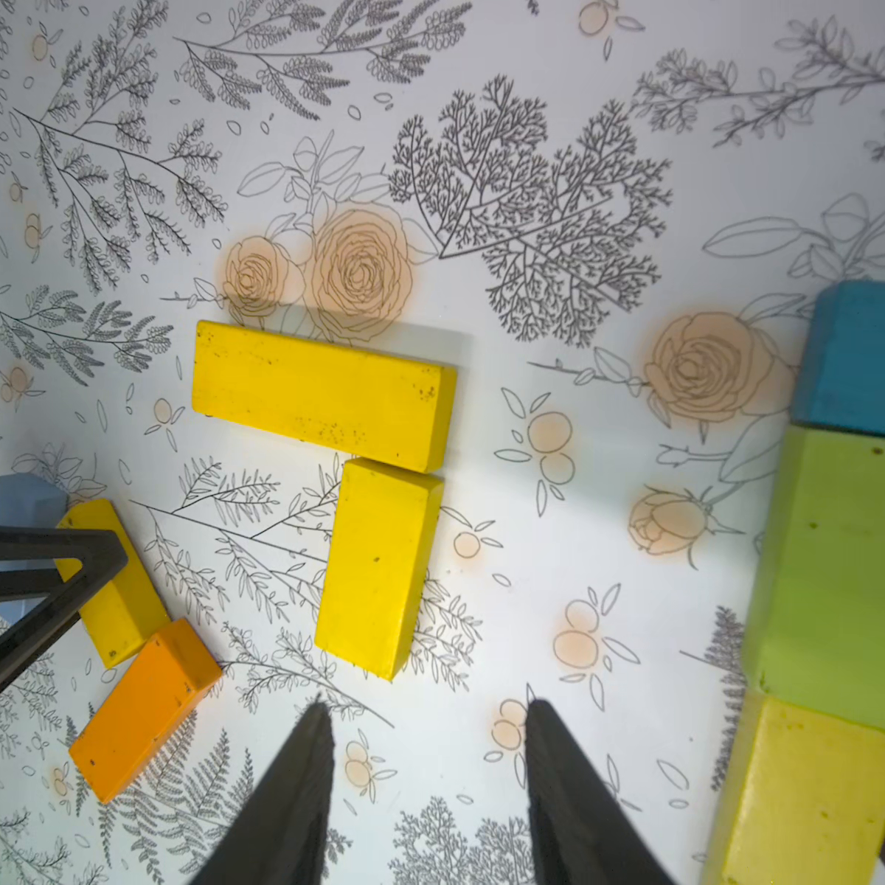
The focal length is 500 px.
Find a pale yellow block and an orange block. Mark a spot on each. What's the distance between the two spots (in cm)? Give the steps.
Pale yellow block: pixel (815, 769), depth: about 11.6 cm
Orange block: pixel (175, 671), depth: about 19.0 cm
Difference in the image plane: about 18.7 cm
Depth difference = 19.0 - 11.6 = 7.4 cm
Distance = sqrt(difference in the image plane^2 + depth difference^2) = sqrt(18.7^2 + 7.4^2) = 20.1 cm
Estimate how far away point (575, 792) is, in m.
0.071
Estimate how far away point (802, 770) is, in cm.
11.7
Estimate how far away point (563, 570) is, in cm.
14.7
